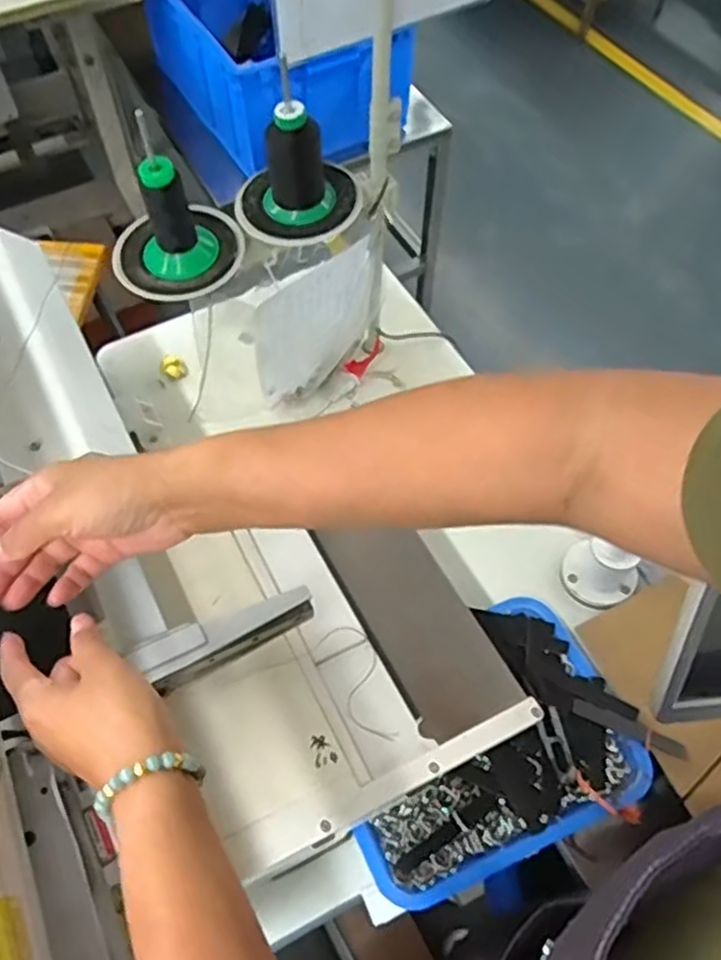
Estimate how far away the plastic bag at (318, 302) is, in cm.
84.1
